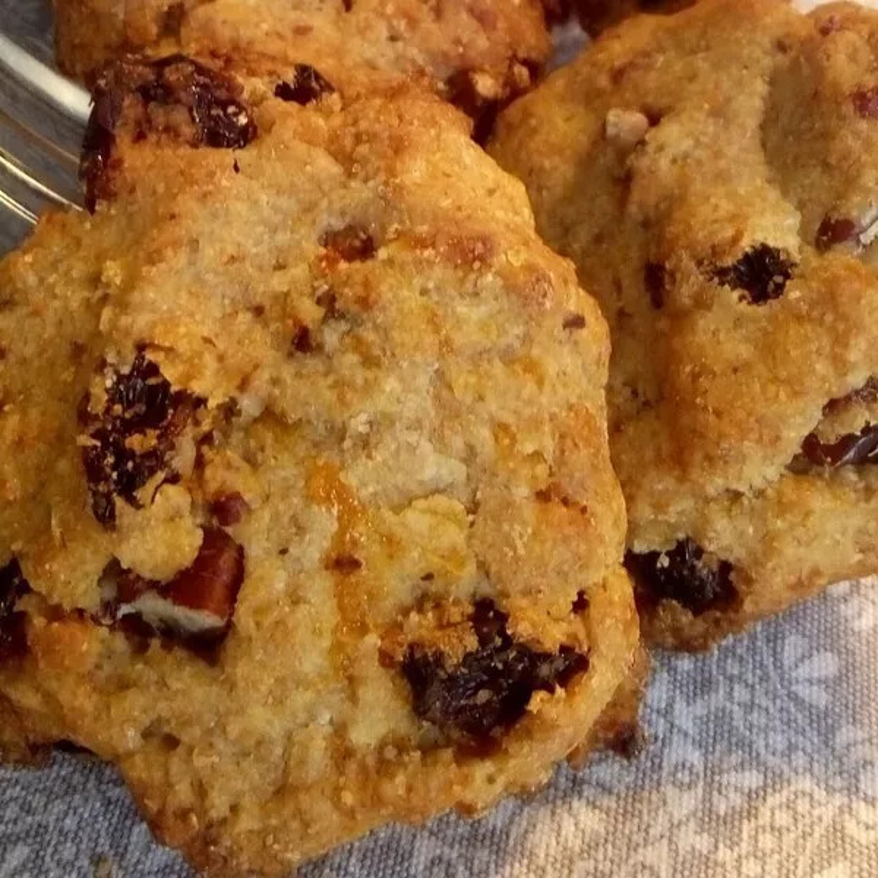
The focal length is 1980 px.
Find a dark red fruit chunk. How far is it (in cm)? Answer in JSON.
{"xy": [485, 679], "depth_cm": 17.6}
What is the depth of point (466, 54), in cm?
21.5
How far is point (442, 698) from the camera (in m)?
0.176
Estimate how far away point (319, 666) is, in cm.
17.6
